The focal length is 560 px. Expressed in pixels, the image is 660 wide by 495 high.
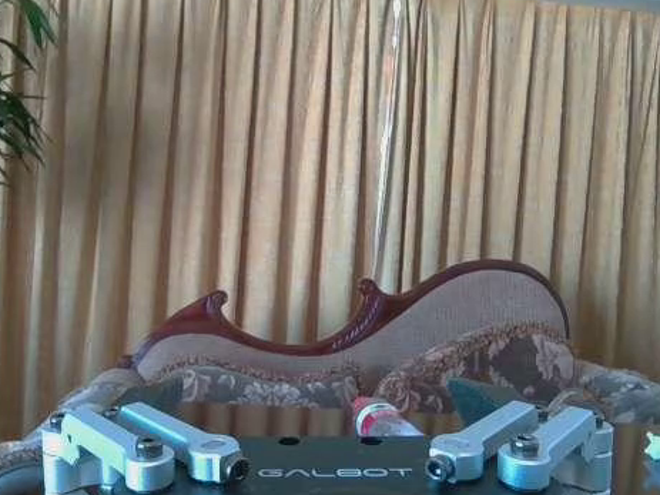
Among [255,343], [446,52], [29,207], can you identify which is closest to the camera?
[255,343]

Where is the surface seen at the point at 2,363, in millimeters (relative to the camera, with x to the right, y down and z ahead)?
(-1489, 525, 2426)

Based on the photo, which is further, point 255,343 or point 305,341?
point 305,341

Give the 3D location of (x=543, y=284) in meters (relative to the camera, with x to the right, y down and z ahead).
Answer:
(0.825, 0.145, 2.235)

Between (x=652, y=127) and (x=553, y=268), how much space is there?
0.888 meters

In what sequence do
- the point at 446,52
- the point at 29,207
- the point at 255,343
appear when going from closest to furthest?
the point at 255,343
the point at 29,207
the point at 446,52

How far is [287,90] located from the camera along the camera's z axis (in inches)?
103.95

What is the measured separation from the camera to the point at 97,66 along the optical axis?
8.228 ft

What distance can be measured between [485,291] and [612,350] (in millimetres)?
1119

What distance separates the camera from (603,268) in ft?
9.527

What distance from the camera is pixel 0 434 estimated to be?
2.453 meters

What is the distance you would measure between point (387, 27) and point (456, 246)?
1.102 metres

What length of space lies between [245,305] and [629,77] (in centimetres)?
223.1

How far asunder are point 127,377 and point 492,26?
2.346m

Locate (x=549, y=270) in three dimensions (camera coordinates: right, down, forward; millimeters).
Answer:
(1075, 113, 2839)

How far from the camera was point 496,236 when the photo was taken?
2.839 m

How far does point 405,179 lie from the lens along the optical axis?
8.964 ft

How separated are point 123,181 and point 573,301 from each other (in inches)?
89.12

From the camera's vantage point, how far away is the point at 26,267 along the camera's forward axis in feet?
8.069

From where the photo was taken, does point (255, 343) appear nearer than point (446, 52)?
Yes

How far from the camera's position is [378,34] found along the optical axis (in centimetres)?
269.8

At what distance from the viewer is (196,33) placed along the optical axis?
257.9cm
